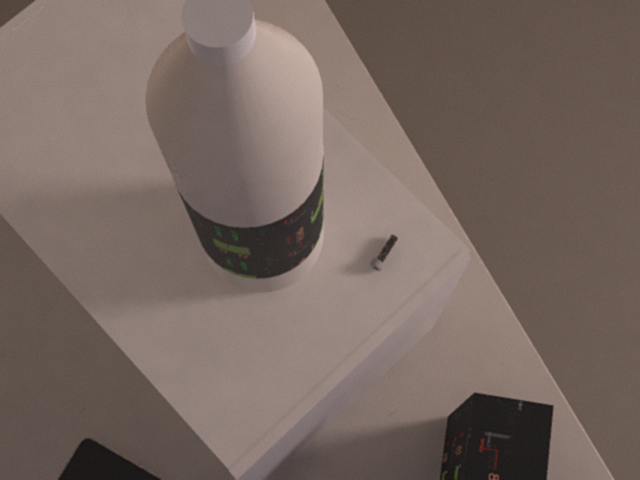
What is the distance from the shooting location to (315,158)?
507mm

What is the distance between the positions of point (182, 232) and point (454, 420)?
1.015ft

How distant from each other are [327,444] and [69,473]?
239 millimetres

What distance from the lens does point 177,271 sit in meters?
0.69

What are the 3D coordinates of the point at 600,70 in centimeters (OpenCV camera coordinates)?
(56.0, -33.8, 191.8)

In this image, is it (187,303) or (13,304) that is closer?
(187,303)

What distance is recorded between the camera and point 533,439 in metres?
0.73

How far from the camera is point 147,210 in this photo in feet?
2.31

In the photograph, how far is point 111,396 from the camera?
2.992ft

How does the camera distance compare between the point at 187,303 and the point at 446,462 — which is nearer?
the point at 187,303

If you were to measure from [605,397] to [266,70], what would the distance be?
4.770 feet

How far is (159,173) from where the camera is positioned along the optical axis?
712 mm

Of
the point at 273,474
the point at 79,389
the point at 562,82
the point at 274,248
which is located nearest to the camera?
the point at 274,248

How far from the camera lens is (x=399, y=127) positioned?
990 millimetres

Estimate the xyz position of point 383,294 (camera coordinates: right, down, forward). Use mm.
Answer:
(45, 39, 685)

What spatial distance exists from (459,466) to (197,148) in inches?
16.40

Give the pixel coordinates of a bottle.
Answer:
(243, 142)

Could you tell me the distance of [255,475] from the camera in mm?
724
